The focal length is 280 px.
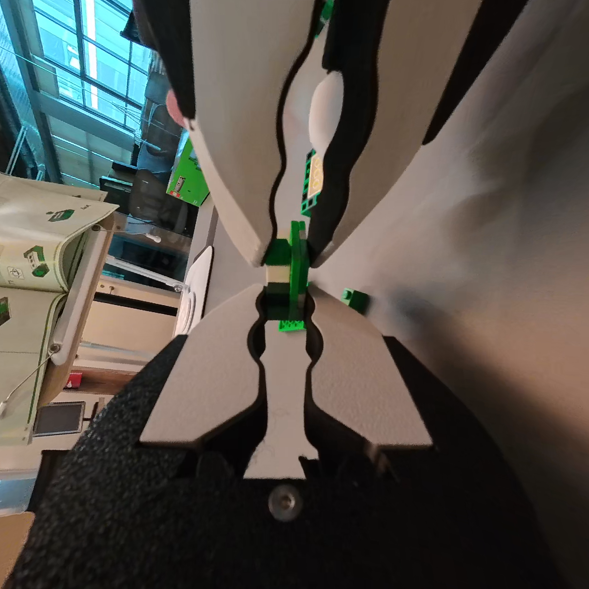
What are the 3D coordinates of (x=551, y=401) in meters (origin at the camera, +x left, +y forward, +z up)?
(-0.075, 0.084, -0.032)

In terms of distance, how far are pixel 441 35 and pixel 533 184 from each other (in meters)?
0.061

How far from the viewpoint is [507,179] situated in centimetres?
11.2

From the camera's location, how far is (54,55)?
4398 millimetres

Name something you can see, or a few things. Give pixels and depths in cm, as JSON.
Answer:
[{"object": "green box", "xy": [187, 176], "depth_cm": 54.9}, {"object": "loose green brick", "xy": [355, 299], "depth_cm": 15.2}, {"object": "white table", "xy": [473, 245], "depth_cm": 11.5}, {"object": "open instruction booklet", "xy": [2, 263], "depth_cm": 33.6}]

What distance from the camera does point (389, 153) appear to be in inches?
3.51

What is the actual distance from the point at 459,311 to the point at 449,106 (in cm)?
6.9

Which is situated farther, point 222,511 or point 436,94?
point 436,94

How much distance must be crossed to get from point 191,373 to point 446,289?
0.341 ft

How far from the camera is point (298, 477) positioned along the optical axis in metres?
0.163

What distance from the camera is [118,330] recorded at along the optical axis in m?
3.338

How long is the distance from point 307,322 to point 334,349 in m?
0.039

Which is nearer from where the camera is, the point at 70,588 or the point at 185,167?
the point at 70,588

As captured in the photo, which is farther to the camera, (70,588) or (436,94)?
(436,94)

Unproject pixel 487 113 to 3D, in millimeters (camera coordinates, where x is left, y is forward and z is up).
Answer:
(-80, 126, 75)

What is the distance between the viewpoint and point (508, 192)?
0.110 meters

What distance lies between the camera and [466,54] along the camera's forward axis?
7.9cm

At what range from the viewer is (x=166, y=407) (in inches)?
2.67
